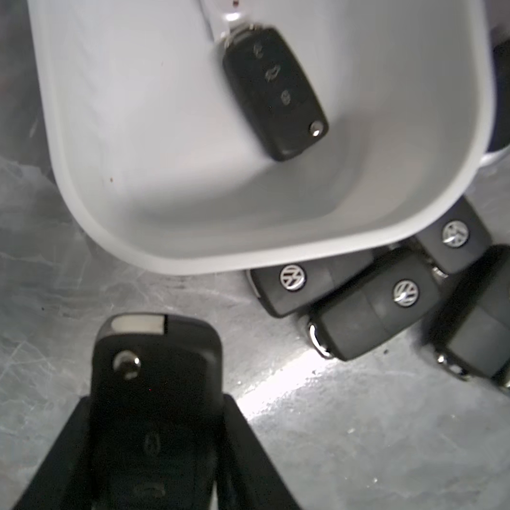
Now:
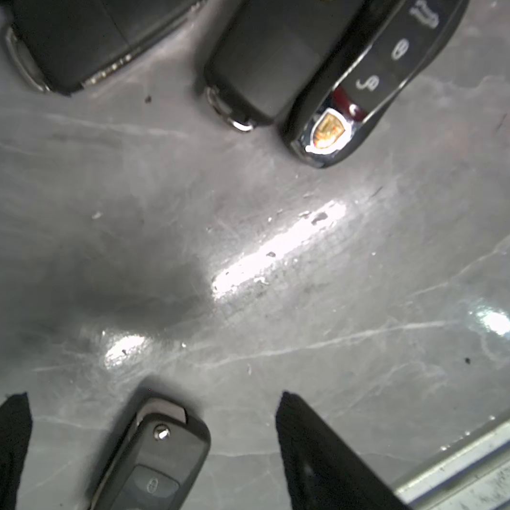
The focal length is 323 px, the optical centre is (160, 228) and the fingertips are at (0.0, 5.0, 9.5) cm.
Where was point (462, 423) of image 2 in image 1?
out of view
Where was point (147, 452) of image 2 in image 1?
out of view
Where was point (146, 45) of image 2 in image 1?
[398, 332]
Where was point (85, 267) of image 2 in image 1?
[342, 468]
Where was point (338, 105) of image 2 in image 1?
out of view
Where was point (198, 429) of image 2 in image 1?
out of view
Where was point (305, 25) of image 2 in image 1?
[509, 319]
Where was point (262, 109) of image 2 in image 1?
[479, 368]
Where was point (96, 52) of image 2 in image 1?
[369, 339]
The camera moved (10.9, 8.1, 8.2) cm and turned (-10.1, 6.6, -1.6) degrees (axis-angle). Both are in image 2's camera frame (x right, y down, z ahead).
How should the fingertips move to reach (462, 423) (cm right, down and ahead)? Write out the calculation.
Same point in image 1: out of view, so can't triangulate
Estimated depth ≈ 15.6 cm
Right of the camera ≈ 14.7 cm
Down from the camera ≈ 8.9 cm
Offset = (right, down, depth) − fingertips = (14.7, 8.9, 15.6) − (0.0, 5.0, 9.5) = (14.7, 3.9, 6.1) cm
If I closed now, would that point be between the fingertips? no
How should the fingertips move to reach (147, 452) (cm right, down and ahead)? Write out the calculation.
Same point in image 1: out of view, so can't triangulate
Estimated depth ≈ 13.1 cm
Right of the camera ≈ -0.5 cm
Down from the camera ≈ 8.5 cm
Offset = (right, down, depth) − fingertips = (-0.5, 8.5, 13.1) − (0.0, 5.0, 9.5) = (-0.5, 3.5, 3.6) cm
If I closed now, would that point be between the fingertips? no
